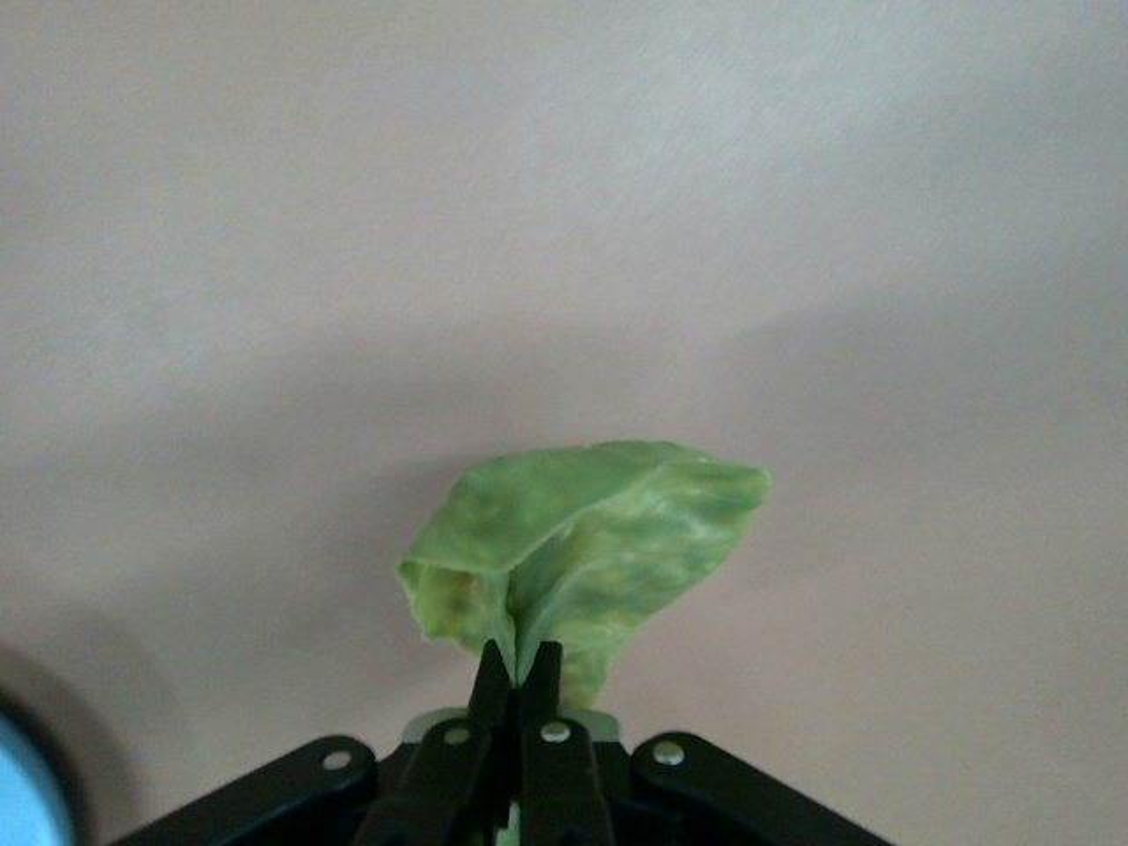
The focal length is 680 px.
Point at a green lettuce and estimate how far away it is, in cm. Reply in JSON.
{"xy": [554, 545], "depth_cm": 15.2}
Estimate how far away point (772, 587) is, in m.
0.294
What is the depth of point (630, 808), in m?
0.106
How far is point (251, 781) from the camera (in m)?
0.104
